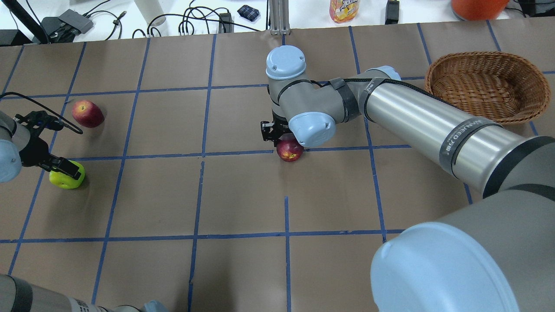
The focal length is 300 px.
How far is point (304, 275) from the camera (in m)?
0.74
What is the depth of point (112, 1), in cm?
130.4
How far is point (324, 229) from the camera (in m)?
0.79
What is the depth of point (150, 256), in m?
0.78
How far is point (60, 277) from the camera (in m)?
0.77
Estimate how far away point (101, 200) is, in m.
0.85
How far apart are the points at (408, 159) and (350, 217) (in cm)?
24.0
